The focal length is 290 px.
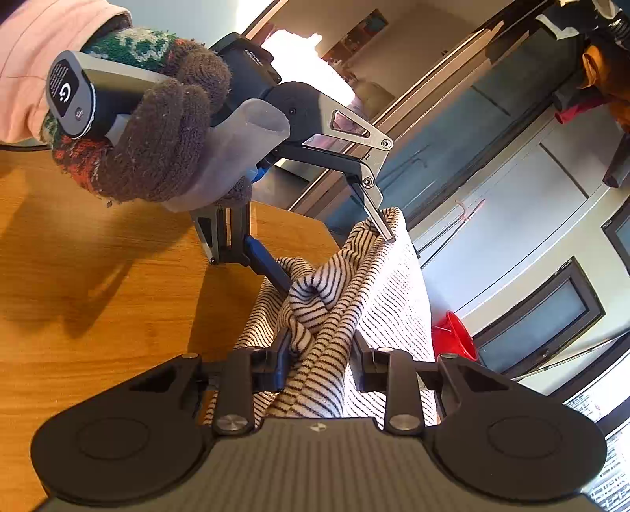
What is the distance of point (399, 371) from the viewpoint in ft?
0.254

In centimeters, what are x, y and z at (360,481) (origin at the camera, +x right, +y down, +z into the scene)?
(0.8, 3.9, 4.3)

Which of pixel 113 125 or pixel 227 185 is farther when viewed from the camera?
pixel 227 185

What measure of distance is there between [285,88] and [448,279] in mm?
1833

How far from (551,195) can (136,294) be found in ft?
6.646

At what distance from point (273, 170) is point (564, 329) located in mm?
2074

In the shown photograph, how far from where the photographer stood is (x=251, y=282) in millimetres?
248

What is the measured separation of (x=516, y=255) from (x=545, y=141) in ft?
2.692

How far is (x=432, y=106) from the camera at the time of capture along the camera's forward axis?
101.7 cm

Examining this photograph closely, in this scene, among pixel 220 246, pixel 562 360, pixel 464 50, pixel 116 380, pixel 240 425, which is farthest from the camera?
pixel 562 360

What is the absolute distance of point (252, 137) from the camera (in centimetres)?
12.8

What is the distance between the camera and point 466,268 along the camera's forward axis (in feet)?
5.575

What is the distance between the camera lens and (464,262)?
1707mm

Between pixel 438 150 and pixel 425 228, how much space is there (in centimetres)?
53.4

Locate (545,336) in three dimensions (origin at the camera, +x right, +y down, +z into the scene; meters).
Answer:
(1.409, 0.428, 1.386)

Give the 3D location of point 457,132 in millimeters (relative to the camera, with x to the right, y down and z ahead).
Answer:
(924, -911, 1659)

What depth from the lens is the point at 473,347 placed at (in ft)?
4.982

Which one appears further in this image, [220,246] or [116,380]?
[220,246]

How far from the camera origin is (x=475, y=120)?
160.8 cm

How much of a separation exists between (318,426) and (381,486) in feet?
0.062

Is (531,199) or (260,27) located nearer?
(260,27)

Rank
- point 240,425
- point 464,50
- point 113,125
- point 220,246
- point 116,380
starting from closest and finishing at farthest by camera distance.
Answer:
1. point 240,425
2. point 113,125
3. point 116,380
4. point 220,246
5. point 464,50

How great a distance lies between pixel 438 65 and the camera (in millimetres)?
935
